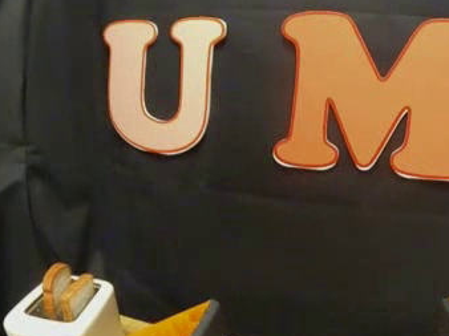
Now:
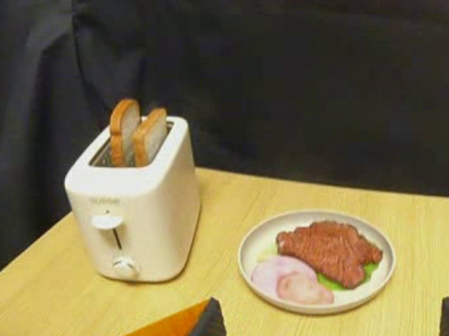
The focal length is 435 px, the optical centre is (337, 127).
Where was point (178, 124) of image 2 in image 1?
[104, 287]
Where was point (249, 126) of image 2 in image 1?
[179, 283]
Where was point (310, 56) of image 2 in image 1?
[230, 228]
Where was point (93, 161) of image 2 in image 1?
[28, 310]
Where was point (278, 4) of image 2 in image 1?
[204, 183]
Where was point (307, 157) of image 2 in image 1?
[231, 317]
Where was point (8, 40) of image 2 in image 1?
out of view
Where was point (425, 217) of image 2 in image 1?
out of view
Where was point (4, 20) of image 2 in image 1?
out of view
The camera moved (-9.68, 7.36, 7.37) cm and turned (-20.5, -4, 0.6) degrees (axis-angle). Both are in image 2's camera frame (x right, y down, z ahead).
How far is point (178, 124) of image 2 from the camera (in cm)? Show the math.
In image 1: (104, 287)
Lens distortion: too large to triangulate
Estimated depth ≈ 57.3 cm
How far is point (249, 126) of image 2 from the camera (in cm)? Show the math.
In image 1: (179, 283)
Lens distortion: too large to triangulate
Estimated depth ≈ 85.9 cm
